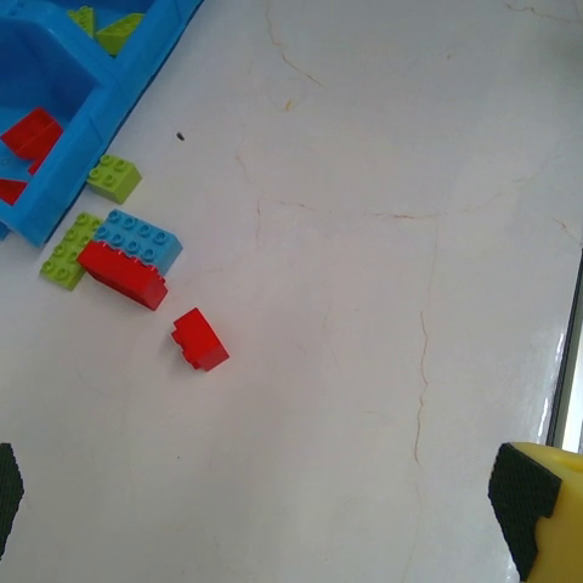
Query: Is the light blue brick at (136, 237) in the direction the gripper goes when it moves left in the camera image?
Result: Yes.
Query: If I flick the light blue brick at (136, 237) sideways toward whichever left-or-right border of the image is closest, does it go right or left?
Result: Left.
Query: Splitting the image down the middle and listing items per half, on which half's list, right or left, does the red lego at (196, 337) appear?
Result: Left.
